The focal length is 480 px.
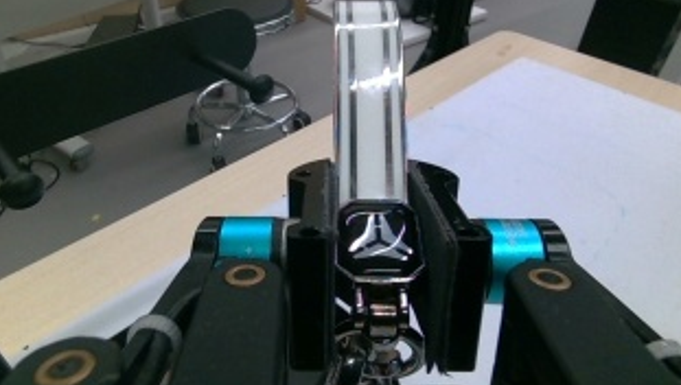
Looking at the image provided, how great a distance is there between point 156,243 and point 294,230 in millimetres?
320

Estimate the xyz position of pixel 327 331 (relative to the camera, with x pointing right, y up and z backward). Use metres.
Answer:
(-0.002, -0.023, -0.079)

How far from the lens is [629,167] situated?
1.436 ft

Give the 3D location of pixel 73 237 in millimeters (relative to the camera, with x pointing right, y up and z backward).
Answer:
(-715, -120, -1243)

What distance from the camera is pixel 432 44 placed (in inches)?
58.64

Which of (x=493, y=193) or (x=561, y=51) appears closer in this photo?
(x=493, y=193)

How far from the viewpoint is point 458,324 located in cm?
8.1

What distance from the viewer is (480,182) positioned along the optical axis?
1.351 feet

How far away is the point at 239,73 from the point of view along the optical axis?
151 millimetres

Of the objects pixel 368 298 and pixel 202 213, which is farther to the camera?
pixel 202 213

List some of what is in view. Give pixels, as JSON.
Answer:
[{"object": "shiny metal key ring", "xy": [368, 103]}]

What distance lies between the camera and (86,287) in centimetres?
33.3

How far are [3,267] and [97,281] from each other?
1062 mm

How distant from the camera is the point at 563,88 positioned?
54.6 cm

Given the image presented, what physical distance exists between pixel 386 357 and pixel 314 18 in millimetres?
2525

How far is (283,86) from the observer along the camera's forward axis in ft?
5.501

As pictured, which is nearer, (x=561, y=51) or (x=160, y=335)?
(x=160, y=335)

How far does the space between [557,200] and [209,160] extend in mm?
1270
